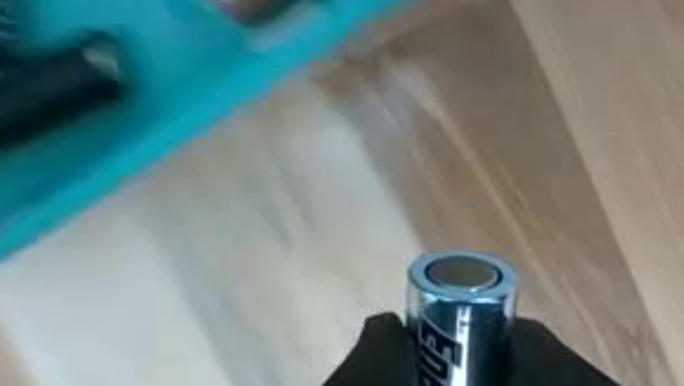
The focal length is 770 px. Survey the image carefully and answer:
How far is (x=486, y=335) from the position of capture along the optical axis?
0.092m

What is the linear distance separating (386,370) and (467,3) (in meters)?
0.083

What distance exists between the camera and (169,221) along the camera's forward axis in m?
0.163

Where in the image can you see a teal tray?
[173, 131]

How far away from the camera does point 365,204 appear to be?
155 millimetres

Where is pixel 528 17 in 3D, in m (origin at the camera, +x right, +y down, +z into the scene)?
(0.035, -0.033, 0.144)

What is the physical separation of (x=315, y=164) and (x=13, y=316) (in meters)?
0.077

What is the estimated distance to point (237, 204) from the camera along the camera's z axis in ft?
0.524

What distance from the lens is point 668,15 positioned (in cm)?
13.9

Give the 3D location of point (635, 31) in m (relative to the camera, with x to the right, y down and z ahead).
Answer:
(0.055, -0.030, 0.141)

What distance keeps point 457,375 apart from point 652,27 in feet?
0.274

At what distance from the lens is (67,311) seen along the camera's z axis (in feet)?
0.559

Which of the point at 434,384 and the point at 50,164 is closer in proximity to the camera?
the point at 434,384

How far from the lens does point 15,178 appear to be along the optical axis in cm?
16.4

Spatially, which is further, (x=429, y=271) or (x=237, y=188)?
(x=237, y=188)

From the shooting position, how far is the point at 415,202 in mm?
153

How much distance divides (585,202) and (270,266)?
2.56 inches

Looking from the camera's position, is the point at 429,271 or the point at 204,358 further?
the point at 204,358
